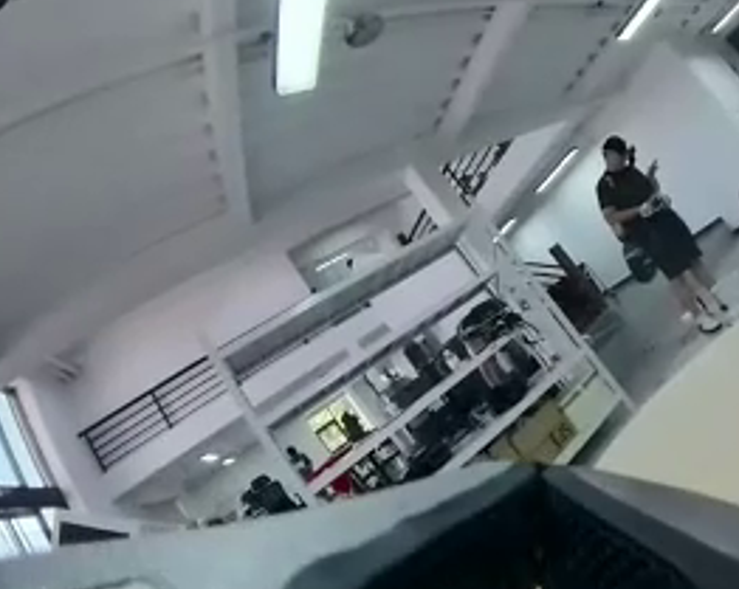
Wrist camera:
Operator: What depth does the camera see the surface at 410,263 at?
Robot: 2.42 m
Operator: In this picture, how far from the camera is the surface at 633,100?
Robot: 3.31 m
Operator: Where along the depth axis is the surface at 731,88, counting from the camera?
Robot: 2.61 m
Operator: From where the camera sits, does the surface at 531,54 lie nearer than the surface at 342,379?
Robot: No
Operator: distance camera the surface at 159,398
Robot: 5.95 m
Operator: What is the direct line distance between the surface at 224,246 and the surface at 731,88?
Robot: 4.26 m
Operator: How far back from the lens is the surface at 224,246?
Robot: 2.49 m
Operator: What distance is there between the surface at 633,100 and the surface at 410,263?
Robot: 2.96 m
